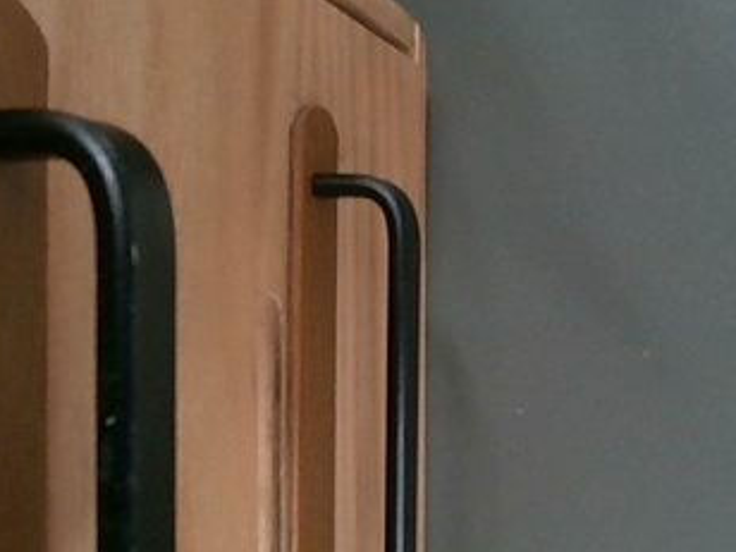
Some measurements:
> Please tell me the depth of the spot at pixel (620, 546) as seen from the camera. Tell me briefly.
Roughly 38.2 cm from the viewpoint.
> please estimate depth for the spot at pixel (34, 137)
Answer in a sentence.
The depth is 15.2 cm.
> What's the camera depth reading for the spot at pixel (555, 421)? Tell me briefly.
39.1 cm or so.
